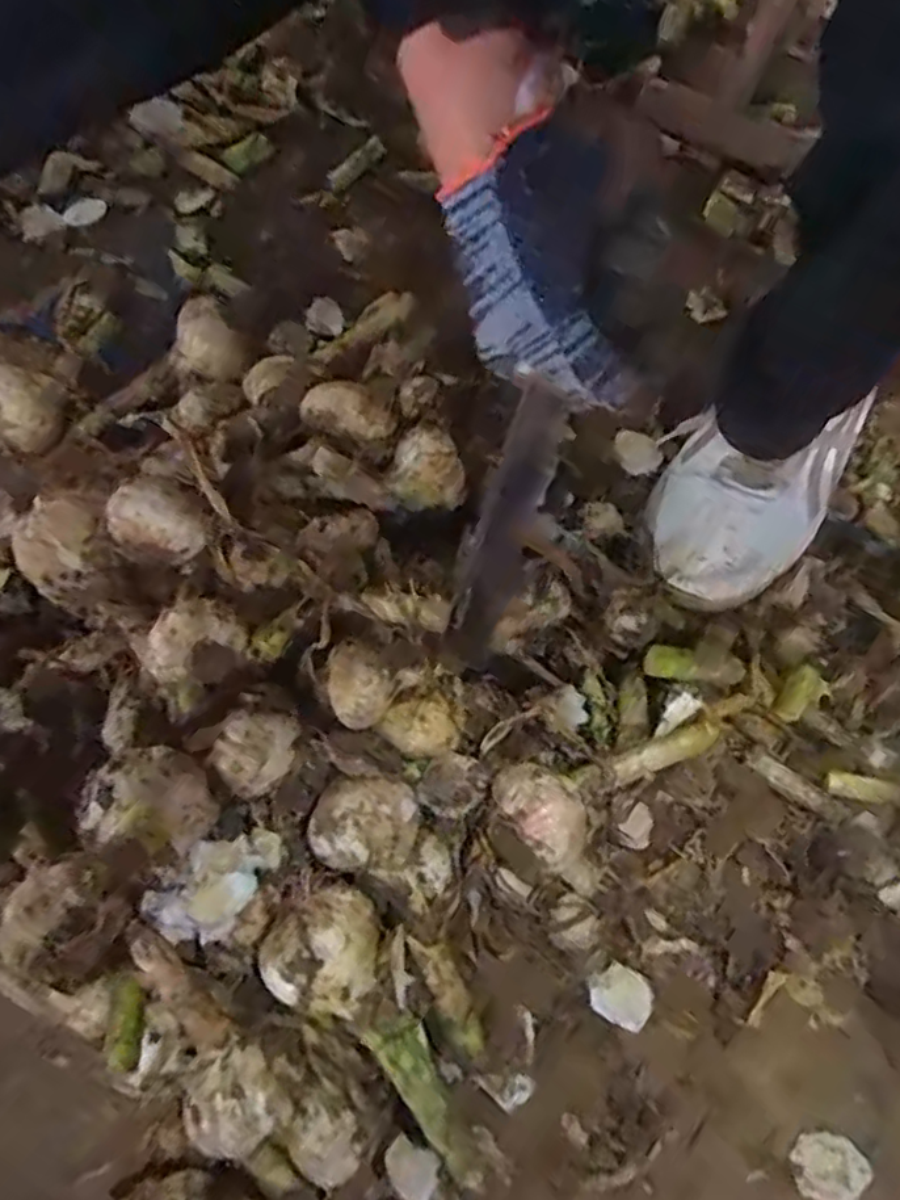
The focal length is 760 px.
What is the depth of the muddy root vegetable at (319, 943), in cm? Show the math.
Endpoints: (334, 885), (334, 1016)
Physical size: about 6.3 cm
Apparent size = 1016 - 885 = 131 px
Distance = focal length * physical size / apparent size = 760 * 6.3 / 131 = 36.5 cm
